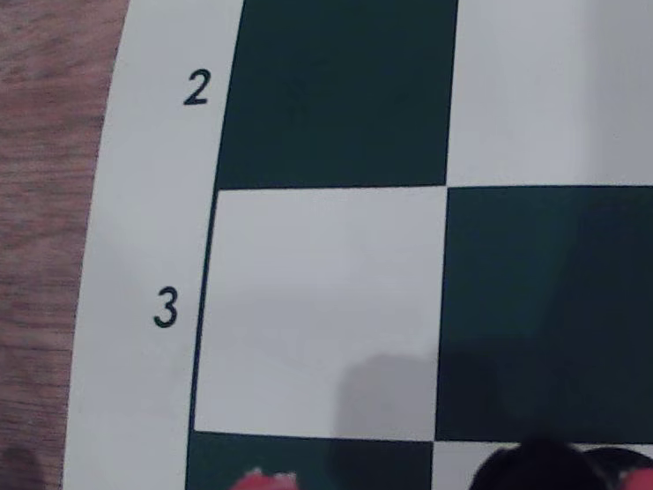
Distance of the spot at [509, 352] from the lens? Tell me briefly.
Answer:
Approximately 14.8 cm.
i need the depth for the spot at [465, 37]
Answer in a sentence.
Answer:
It's roughly 16.5 cm from the lens.
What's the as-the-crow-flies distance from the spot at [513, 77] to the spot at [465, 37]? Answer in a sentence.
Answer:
The distance is about 1.1 cm.
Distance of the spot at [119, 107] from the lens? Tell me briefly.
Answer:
Somewhere near 18.0 cm.
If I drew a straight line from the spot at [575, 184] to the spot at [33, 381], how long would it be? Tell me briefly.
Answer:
Straight line: 9.1 cm.
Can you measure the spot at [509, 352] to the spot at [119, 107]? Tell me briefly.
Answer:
approx 7.9 cm
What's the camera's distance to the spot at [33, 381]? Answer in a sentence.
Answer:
It's roughly 17.0 cm from the lens.
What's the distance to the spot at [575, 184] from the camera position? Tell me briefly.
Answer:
Estimated at 15.3 cm.
